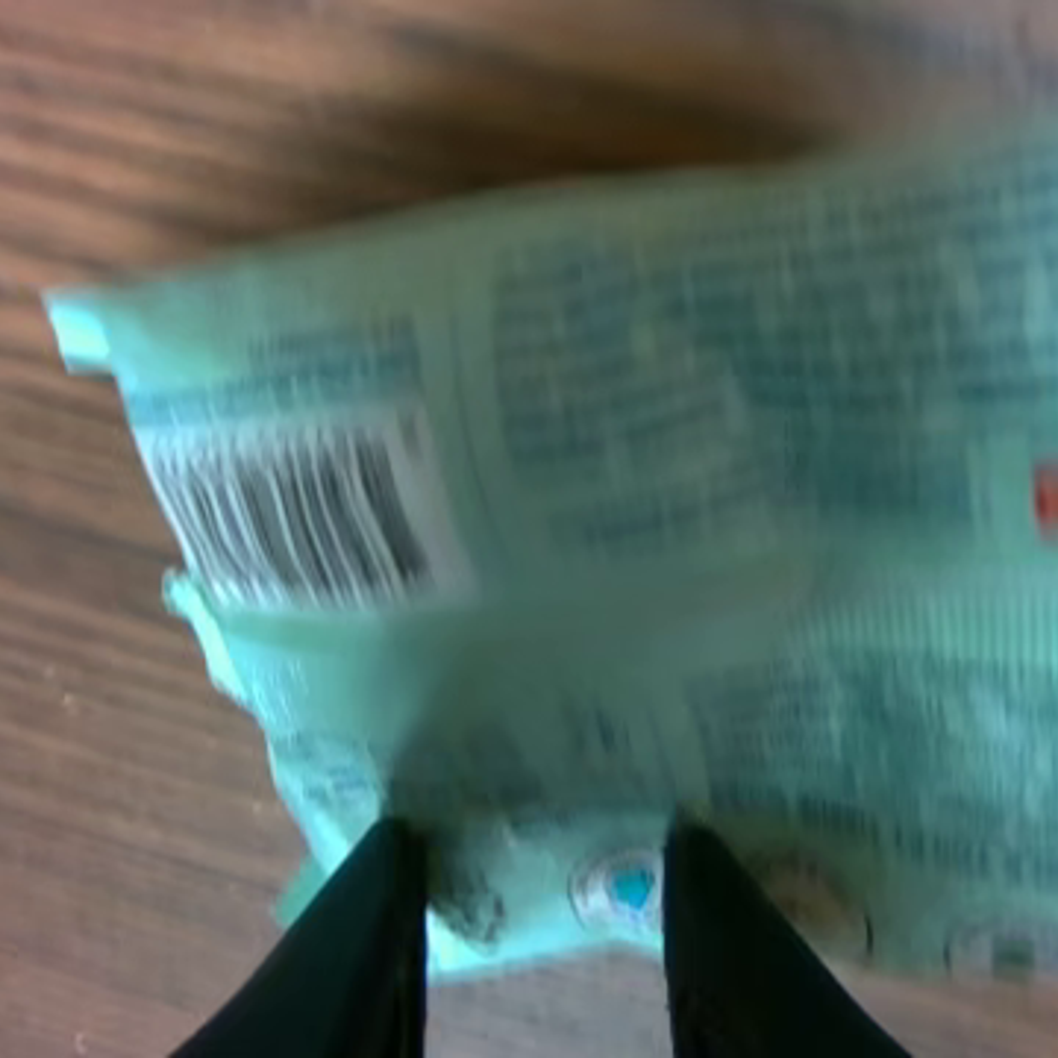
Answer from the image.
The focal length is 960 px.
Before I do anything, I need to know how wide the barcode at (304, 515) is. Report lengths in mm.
Approximately 16 mm.
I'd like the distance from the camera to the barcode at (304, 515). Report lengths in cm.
I'd estimate 8.5 cm.
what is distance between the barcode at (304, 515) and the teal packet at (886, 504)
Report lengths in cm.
Looks like 5.1 cm.
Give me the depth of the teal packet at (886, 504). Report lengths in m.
It's roughly 0.081 m from the lens.
